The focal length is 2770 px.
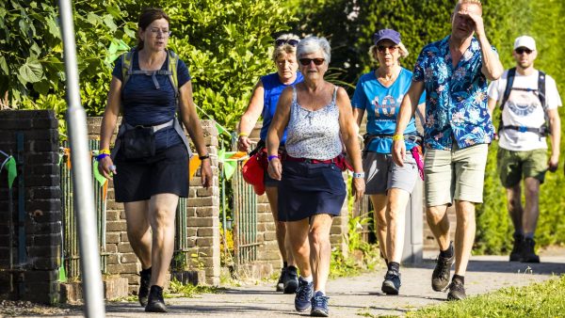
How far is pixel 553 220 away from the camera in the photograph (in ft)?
130

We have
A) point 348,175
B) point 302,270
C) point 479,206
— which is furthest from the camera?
point 479,206

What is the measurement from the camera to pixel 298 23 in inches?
1533

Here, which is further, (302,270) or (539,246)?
(539,246)

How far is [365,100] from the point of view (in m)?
21.5

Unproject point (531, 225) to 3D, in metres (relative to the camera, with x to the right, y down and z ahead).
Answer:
(2.75, 0.73, 30.53)

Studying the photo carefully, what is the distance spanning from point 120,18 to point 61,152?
1.26 m

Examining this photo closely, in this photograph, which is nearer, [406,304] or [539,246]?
[406,304]

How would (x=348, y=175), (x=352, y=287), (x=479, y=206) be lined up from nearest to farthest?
(x=352, y=287), (x=348, y=175), (x=479, y=206)

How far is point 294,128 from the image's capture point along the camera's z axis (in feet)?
58.3

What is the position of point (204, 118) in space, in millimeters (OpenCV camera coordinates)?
(-775, -408, 27609)

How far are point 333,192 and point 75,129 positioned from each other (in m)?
5.12

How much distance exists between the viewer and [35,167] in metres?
18.9

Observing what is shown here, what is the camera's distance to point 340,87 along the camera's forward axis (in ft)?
59.1

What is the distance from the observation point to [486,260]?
1258 inches

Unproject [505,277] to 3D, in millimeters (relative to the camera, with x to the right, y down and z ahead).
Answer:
(2013, 1068, 25031)

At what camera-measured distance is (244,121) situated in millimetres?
20641

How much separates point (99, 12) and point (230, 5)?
776 cm

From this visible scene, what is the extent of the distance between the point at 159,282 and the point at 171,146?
92cm

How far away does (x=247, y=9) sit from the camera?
2892 centimetres

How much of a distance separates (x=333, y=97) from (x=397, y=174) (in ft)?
10.8

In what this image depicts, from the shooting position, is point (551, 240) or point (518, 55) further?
point (551, 240)

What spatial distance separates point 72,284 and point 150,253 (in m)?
1.50
